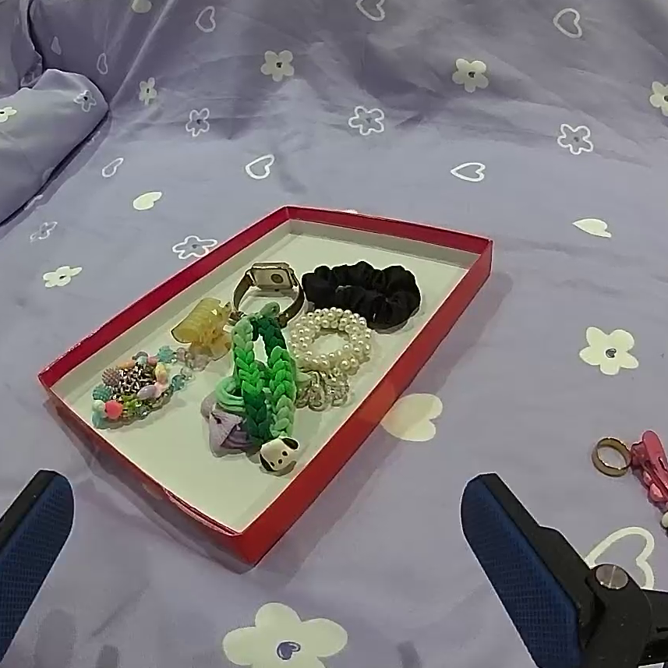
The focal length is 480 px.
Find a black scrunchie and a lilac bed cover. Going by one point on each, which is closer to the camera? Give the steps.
Black scrunchie: pixel (364, 289), depth ≈ 33.2 cm
Lilac bed cover: pixel (331, 59), depth ≈ 51.2 cm
Compare the depths: 33.2 < 51.2
Answer: black scrunchie
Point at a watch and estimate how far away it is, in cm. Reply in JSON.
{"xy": [273, 282], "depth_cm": 38.5}
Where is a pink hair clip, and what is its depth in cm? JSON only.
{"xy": [663, 486], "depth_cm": 16.6}
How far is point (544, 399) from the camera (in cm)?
23.9
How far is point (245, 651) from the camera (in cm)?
14.9
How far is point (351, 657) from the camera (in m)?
0.141
